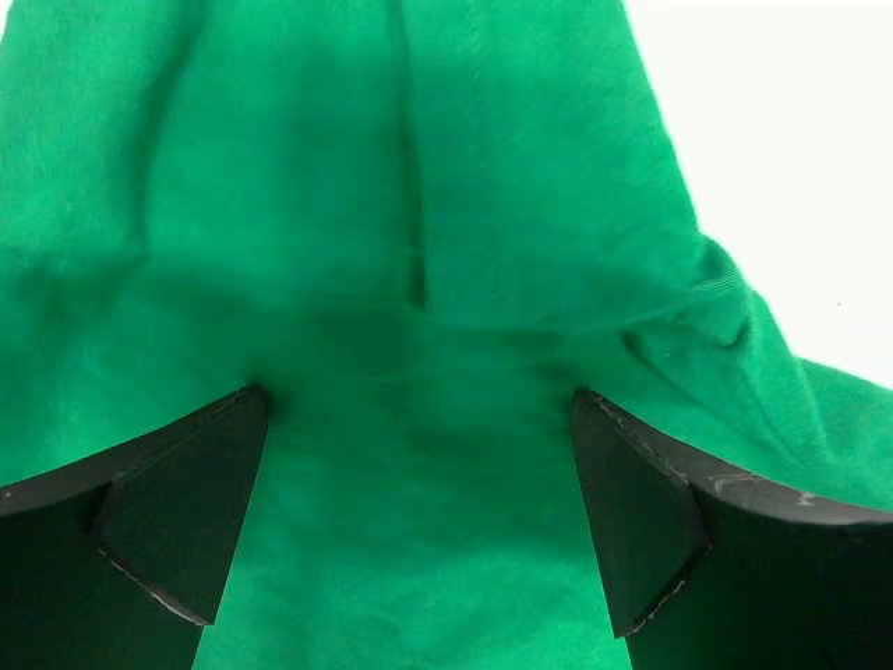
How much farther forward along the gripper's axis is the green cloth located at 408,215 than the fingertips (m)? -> 0.030
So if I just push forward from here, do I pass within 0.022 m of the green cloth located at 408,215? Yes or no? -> no
